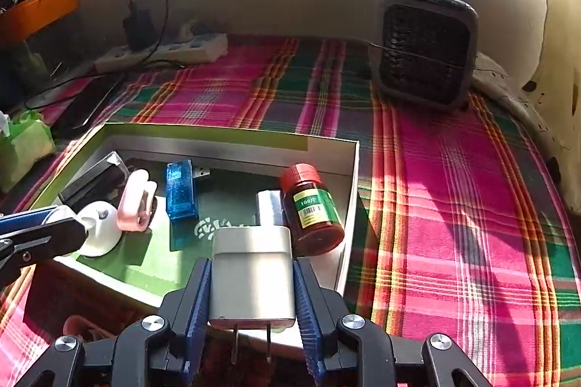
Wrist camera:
Question: To close the gap between the red-capped bottle at column 316, row 228 and the power strip by moving only the power strip, which way should the arm slide it in the image, right or left?
Answer: right

Question: An instruction says 'move ___ from the red-capped bottle at column 316, row 228 to reach the power strip' in the camera's view. Which word would make it wrong, left or right?
Answer: right

Question: Is `depth(the power strip) - depth(the red-capped bottle at column 316, row 228)` negative or positive?
Answer: positive

Question: Someone ordered these by distance from the lens, farthest first: the red-capped bottle at column 316, row 228, then the power strip. Is that wrong or correct?
Answer: wrong

Question: If this photo were printed across a two-page spread, which page would the plaid cloth at column 463, row 243 be on, left or right?
Answer: right

